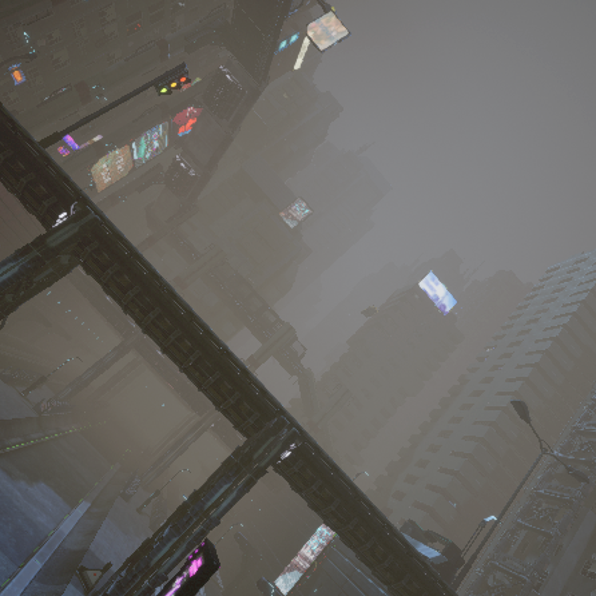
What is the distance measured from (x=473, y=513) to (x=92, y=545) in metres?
47.2

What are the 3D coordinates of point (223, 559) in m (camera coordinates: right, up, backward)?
(-8.74, -31.06, -48.78)

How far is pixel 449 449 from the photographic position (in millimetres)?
59525

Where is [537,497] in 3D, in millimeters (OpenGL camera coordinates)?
(22537, -18847, -37920)

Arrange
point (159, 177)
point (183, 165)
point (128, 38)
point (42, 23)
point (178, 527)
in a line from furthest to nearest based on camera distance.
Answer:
point (159, 177)
point (183, 165)
point (128, 38)
point (42, 23)
point (178, 527)

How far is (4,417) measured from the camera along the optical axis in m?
30.9

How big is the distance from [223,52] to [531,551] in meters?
59.1

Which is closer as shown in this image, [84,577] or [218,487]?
[218,487]

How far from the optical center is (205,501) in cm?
1893

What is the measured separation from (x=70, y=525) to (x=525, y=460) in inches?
2287

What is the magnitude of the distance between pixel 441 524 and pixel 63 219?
181ft

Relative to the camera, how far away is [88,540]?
1025 inches

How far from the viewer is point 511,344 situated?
240 feet

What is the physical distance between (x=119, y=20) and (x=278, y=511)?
55.2 metres

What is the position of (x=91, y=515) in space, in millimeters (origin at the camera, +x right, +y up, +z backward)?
(-15579, -16545, -31861)

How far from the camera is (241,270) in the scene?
80600 millimetres

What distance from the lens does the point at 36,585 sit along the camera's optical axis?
63.0 ft

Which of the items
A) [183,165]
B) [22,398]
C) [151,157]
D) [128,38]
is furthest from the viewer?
[151,157]

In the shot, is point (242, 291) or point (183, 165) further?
point (242, 291)

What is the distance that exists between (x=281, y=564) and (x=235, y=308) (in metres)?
41.0

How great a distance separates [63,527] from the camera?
24.9 metres

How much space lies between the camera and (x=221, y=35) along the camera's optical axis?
46.2 m
